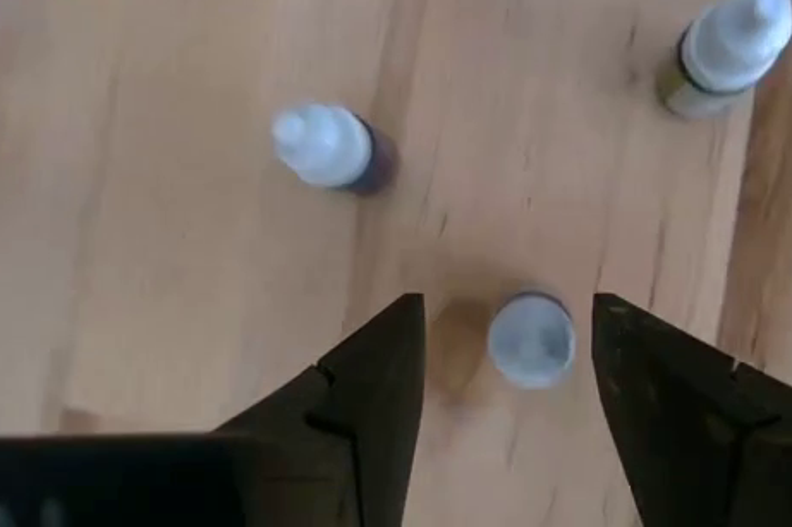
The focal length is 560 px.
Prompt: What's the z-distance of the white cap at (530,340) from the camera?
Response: ~10.3 cm

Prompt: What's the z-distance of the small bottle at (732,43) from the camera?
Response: ~10.3 cm

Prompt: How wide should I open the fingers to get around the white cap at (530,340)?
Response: ~1.6 cm

